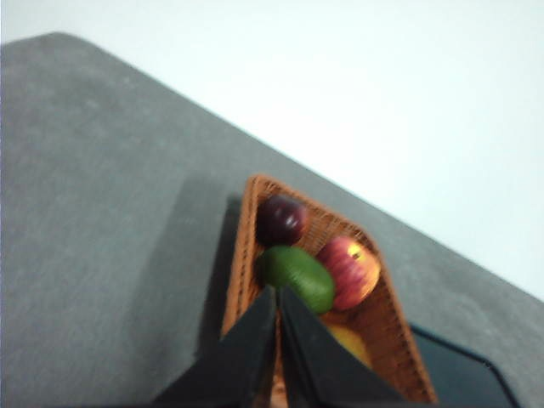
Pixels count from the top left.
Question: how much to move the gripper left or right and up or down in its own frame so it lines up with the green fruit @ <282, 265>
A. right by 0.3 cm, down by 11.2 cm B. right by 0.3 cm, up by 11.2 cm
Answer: A.

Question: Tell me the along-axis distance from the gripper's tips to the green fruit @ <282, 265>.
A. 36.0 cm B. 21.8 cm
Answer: B.

